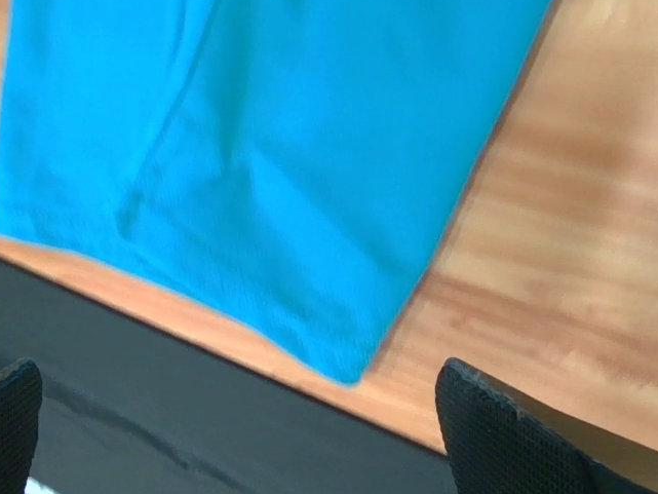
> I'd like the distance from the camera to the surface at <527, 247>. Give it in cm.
The surface at <527, 247> sits about 24.1cm away.
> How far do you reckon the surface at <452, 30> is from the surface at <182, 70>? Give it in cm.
About 10.4cm apart.
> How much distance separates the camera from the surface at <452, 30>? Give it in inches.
Looks like 9.1in.
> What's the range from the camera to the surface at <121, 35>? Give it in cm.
The camera is 26.8cm from the surface at <121, 35>.
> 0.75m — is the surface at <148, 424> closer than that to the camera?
yes
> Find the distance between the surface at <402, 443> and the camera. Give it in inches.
Looks like 10.7in.
